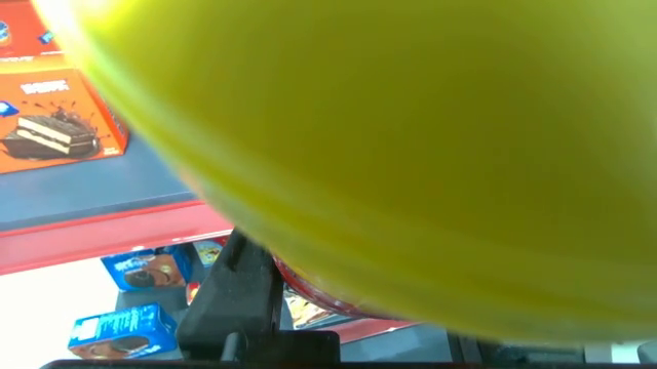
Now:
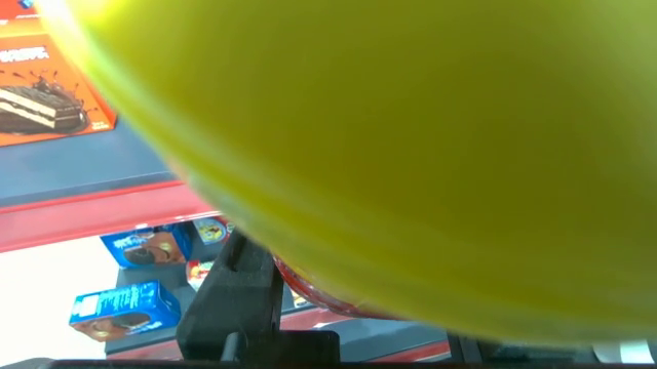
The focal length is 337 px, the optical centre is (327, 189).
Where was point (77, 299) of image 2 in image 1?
[76, 323]
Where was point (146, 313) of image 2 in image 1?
[145, 336]
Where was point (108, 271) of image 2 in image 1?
[108, 294]
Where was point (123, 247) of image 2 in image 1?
[124, 270]
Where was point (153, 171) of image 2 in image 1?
[159, 194]
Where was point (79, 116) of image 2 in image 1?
[92, 142]
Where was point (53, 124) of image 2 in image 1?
[68, 150]
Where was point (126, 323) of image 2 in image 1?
[125, 347]
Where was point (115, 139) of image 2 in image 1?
[125, 164]
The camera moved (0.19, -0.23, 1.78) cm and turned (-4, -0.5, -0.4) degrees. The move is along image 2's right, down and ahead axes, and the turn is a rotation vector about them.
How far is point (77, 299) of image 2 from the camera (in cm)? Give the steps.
In image 1: (76, 323)
Lens distortion: small
With the camera's turn undone = (76, 323) rotated by (4, 0.5, 0.4) degrees = (86, 294)
Shift in x = 86 − 77 = 9 px, too small to triangulate
Estimated depth ≈ 54.1 cm
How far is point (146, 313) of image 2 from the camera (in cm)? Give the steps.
In image 1: (145, 336)
Lens distortion: small
With the camera's turn undone = (145, 336) rotated by (4, 0.5, 0.4) degrees = (153, 307)
Shift in x = 153 − 146 = 7 px, too small to triangulate
Estimated depth ≈ 54.5 cm
